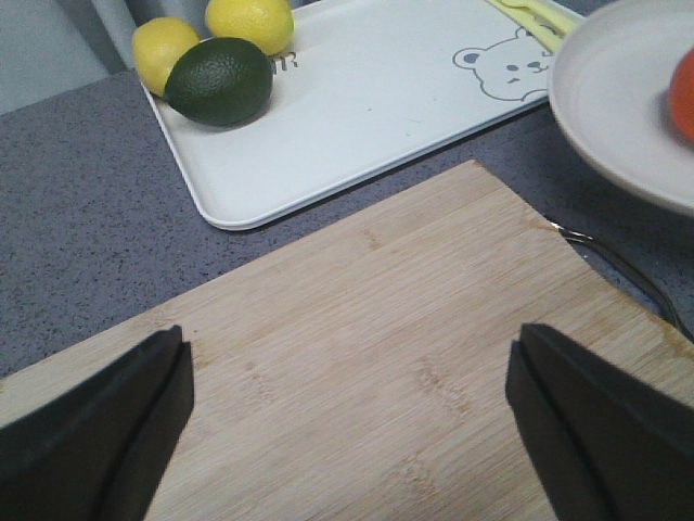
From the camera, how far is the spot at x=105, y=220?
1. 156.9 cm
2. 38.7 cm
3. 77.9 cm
2
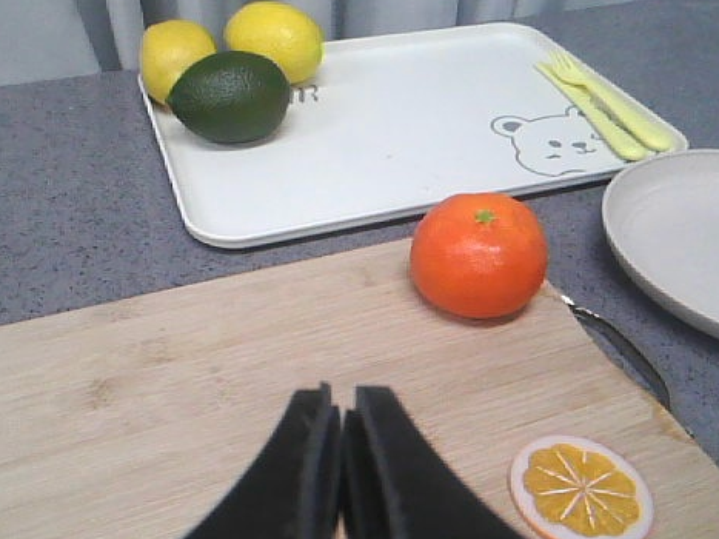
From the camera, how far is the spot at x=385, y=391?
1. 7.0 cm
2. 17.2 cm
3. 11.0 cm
3
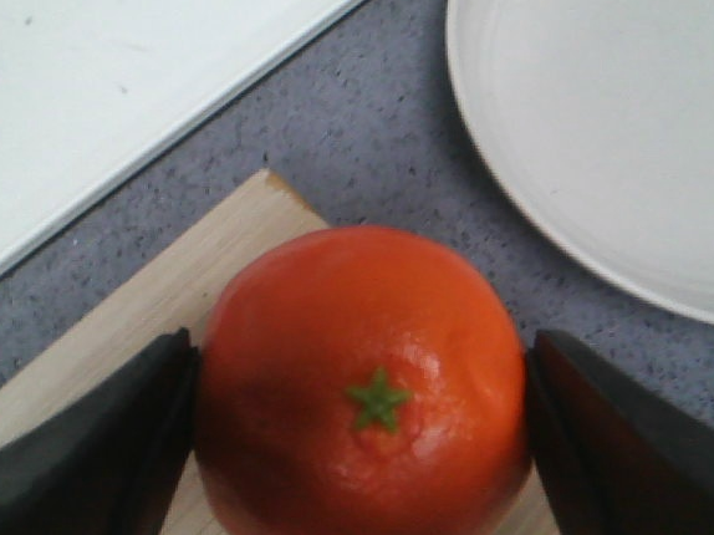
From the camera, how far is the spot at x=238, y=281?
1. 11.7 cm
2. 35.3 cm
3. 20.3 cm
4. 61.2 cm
1
